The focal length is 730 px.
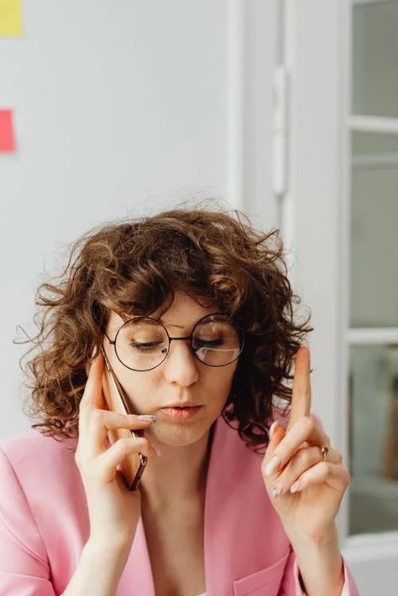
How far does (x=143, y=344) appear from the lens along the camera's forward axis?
0.92 meters

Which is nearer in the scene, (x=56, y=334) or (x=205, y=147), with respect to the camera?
(x=56, y=334)

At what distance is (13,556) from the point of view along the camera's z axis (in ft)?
3.17

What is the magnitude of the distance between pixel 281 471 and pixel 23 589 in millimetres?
372

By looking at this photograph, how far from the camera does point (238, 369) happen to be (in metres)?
1.11

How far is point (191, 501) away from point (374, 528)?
2.53 feet

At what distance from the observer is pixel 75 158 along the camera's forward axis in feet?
4.44

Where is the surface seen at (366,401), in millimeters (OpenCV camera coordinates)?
(393, 242, 1704)

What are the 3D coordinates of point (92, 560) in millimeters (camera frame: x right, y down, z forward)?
(-134, 331, 916)

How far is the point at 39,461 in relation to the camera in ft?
3.39

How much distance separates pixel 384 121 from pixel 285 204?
322 mm

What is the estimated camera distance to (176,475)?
109 centimetres

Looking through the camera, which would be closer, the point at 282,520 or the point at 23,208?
the point at 282,520

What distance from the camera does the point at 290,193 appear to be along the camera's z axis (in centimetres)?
150

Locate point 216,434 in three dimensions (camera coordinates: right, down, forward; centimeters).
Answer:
(3, 22, 114)

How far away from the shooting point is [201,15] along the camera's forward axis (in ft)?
4.67

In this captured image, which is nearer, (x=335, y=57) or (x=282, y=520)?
(x=282, y=520)

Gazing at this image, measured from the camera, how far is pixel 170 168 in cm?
141

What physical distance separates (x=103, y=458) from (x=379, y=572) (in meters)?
0.99

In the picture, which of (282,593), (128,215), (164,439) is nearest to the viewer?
(164,439)

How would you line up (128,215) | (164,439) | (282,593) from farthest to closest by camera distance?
(128,215) → (282,593) → (164,439)

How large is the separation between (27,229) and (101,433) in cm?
53

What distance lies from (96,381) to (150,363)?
10cm
